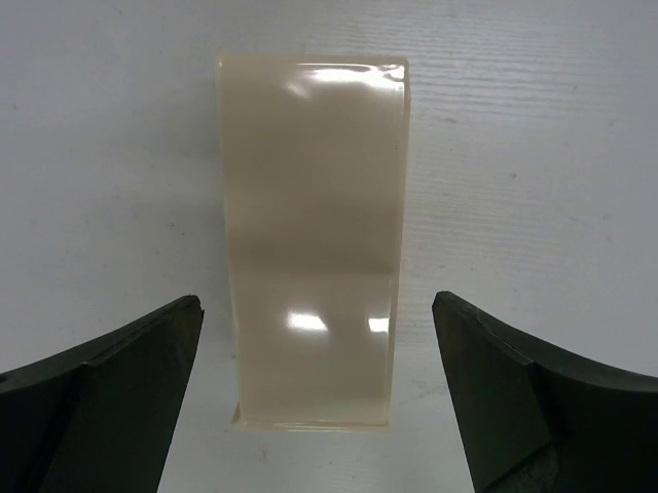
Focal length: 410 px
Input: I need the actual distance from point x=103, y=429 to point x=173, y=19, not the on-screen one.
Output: roughly 7.8 inches
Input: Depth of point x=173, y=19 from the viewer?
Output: The camera is 8.0 inches from point x=173, y=19.
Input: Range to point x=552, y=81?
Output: 8.2 inches, roughly.
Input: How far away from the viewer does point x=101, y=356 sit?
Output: Roughly 3.5 inches from the viewpoint.
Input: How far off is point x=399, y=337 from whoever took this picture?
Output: Around 10.2 inches.
